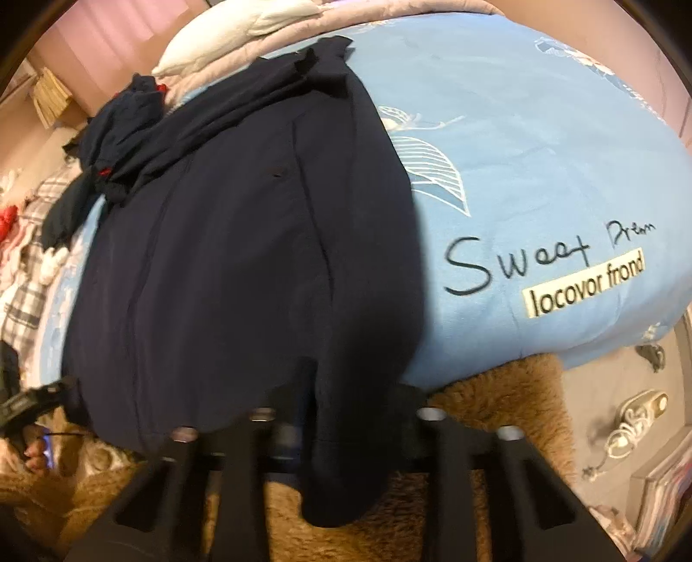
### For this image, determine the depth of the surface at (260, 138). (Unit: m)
Around 0.203m.

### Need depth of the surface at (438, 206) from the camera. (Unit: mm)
128mm or so.

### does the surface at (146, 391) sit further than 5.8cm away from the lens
yes

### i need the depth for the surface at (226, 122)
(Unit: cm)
25.4cm.

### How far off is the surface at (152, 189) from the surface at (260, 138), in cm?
Around 19.5cm.

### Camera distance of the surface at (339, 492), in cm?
Somewhere near 9.0cm.

